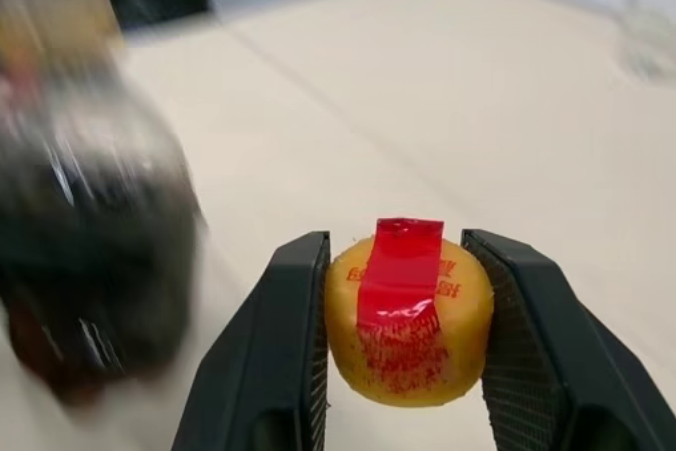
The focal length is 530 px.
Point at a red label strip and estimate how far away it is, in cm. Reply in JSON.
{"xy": [398, 326], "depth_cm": 7.5}
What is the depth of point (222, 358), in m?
0.066
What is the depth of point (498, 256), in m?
0.084
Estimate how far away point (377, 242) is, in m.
0.090
